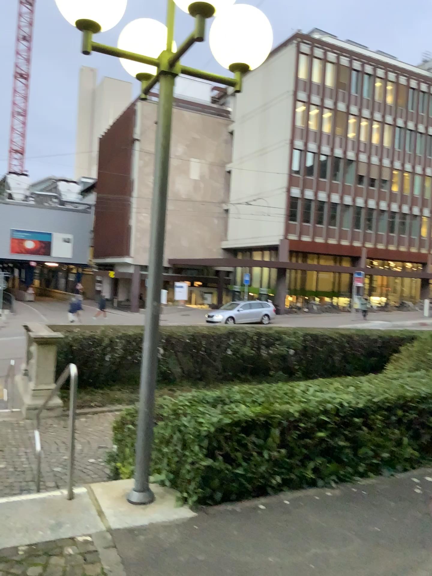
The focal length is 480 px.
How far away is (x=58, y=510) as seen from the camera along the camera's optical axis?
10.8 ft

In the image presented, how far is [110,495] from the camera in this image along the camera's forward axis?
11.8 ft

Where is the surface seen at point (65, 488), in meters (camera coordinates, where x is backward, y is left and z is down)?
(-3.65, 1.14, 1.58)

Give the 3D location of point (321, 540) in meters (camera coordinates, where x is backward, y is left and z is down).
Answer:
(-3.20, -0.71, 1.73)

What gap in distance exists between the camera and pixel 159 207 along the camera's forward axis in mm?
3514

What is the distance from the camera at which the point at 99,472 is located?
13.0 feet

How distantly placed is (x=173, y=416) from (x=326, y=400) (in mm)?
1387

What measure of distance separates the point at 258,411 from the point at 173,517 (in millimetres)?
1064

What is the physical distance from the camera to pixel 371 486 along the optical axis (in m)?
4.12

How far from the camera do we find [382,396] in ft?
14.9

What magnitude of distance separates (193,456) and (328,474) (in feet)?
4.02

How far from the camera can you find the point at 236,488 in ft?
11.9

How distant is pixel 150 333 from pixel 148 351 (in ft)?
0.43

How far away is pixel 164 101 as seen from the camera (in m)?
3.56

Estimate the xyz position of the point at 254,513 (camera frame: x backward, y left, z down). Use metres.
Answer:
(-3.49, -0.29, 1.69)

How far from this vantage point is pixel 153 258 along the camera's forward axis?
11.2ft
